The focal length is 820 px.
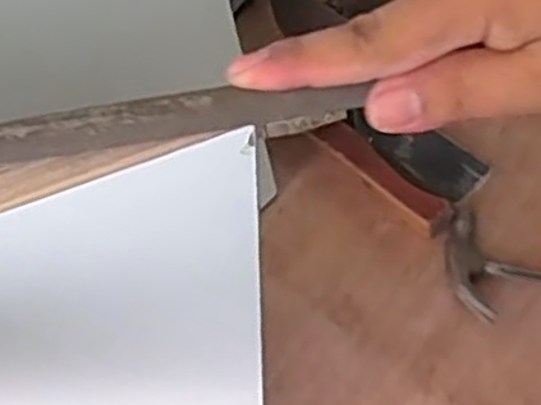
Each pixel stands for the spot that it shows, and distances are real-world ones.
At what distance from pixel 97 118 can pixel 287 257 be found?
51.6 cm

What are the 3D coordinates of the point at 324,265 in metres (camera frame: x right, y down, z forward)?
(0.049, 0.059, 0.779)

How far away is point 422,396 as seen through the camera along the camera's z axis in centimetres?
71.9

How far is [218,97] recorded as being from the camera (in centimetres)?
27.9

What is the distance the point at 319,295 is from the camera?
0.761 m

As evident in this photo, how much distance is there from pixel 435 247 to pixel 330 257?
10.1 cm

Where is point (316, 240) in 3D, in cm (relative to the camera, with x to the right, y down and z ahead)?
(4.2, 3.6, 78.3)

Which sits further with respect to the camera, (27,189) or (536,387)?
(536,387)

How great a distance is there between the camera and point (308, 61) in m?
0.280

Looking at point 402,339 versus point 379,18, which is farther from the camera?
point 402,339

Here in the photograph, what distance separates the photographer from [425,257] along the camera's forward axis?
2.628ft

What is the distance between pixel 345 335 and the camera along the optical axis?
29.21 inches

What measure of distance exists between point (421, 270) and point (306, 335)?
0.454 ft

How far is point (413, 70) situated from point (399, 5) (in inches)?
0.87

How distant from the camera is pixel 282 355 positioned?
0.725 metres

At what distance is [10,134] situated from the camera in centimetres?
25.8

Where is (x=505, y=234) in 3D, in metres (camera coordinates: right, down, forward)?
(0.217, 0.030, 0.791)

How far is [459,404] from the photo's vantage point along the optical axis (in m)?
0.716
